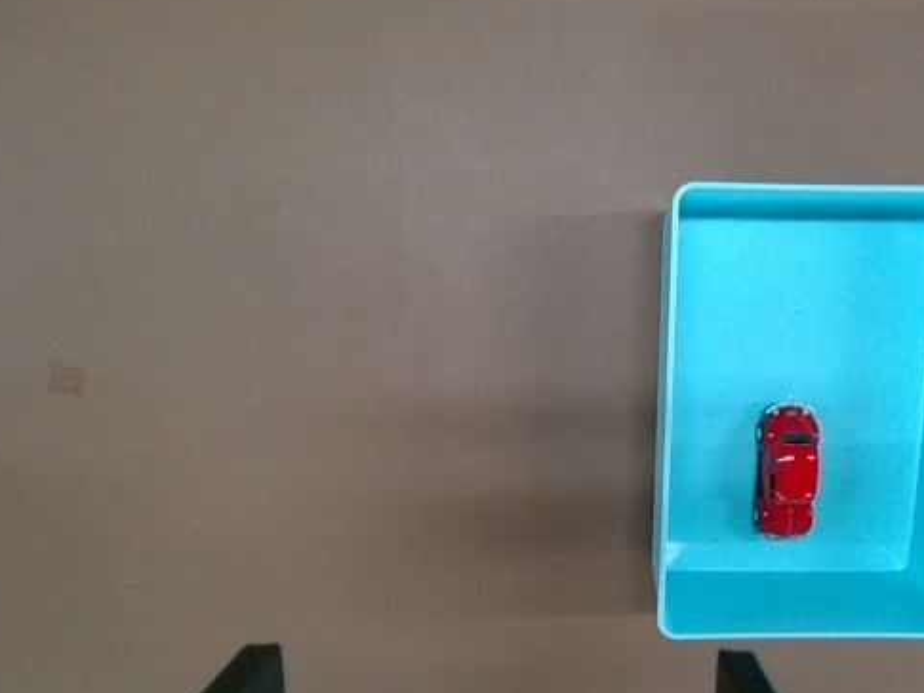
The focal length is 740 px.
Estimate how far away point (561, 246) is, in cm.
58.4
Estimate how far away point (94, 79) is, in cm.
56.0
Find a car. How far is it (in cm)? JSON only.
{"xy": [789, 435], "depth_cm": 57.2}
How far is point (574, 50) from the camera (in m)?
0.559
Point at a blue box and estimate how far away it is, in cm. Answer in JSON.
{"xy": [865, 303], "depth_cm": 59.2}
